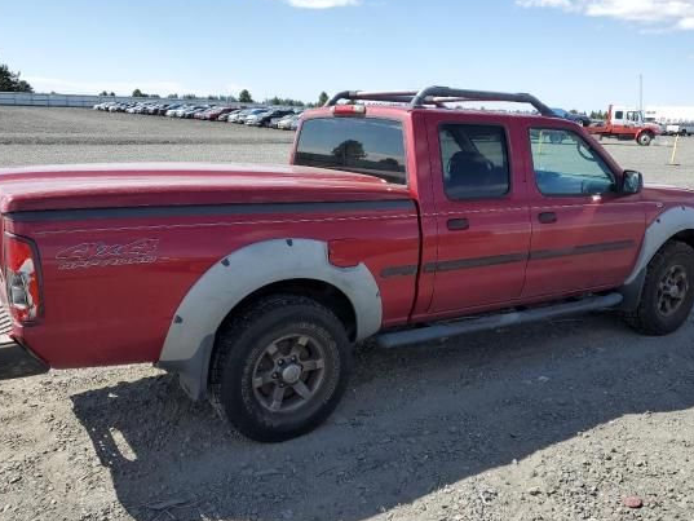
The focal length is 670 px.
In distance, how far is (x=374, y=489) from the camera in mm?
3430

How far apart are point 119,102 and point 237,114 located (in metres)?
28.8

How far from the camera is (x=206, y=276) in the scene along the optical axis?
343 cm

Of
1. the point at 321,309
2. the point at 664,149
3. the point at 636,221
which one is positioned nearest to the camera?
the point at 321,309

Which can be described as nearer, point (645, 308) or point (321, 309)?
point (321, 309)

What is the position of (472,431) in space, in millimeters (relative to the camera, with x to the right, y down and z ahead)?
(756, 1029, 4032)

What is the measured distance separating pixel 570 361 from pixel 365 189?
2.31 metres

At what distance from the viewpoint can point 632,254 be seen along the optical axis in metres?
5.45

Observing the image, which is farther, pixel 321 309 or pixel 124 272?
pixel 321 309

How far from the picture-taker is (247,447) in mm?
3788

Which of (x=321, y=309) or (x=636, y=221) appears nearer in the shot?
(x=321, y=309)

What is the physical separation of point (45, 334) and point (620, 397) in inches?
142

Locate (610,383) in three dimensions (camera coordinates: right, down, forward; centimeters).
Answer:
(189, 88, 477)

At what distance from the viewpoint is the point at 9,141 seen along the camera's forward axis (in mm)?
24821

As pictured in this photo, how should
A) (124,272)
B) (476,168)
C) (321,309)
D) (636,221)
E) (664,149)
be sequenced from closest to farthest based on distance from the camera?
(124,272), (321,309), (476,168), (636,221), (664,149)

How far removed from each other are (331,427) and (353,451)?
1.05 ft

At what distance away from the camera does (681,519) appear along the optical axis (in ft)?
10.6

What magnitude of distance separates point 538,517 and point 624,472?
2.38 ft

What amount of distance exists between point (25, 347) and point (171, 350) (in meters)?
0.68

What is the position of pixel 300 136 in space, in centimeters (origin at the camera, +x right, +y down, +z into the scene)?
(-38, -101, 553)

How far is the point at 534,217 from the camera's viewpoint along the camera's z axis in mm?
4757

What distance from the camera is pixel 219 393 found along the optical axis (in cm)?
367

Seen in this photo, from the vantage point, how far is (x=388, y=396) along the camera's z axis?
4.49m
